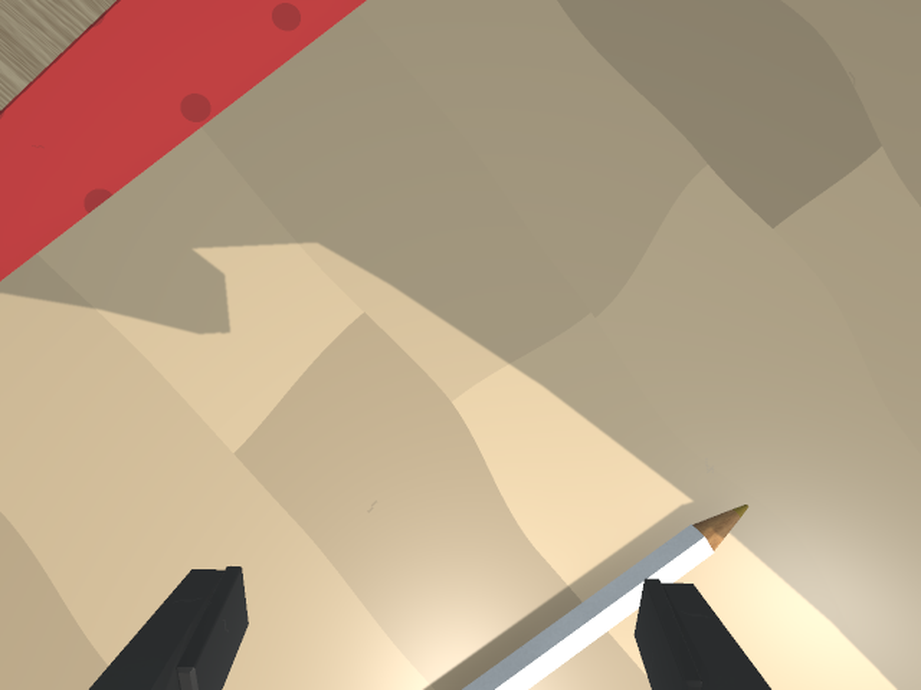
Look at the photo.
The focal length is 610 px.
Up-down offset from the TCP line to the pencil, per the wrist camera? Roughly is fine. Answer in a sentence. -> The TCP, moving up or down in the tool frame to center on the pencil, needs to go 6 centimeters down.
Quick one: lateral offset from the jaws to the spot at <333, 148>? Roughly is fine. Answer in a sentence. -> Relative to the jaws, the side-to-side position of the spot at <333, 148> is 3 centimeters to the left.
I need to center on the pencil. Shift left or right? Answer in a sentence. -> Aligning the TCP with the pencil requires a shift to the right.
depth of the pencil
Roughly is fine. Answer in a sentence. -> The image puts the pencil at a depth of 17 centimeters.
